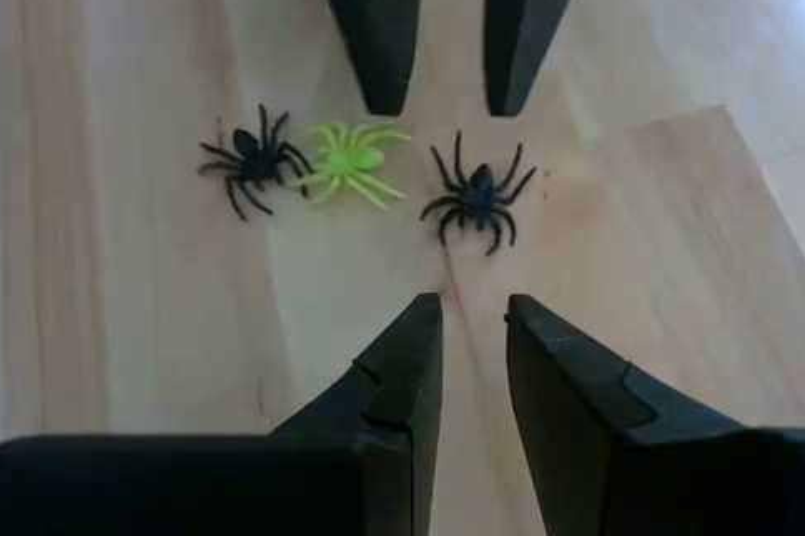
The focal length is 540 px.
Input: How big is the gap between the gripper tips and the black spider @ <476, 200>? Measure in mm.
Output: 44mm
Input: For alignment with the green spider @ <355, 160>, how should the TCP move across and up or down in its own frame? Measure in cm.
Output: 3.2cm to the left / 2.3cm up
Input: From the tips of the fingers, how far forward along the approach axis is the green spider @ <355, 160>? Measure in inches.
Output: 1.9in
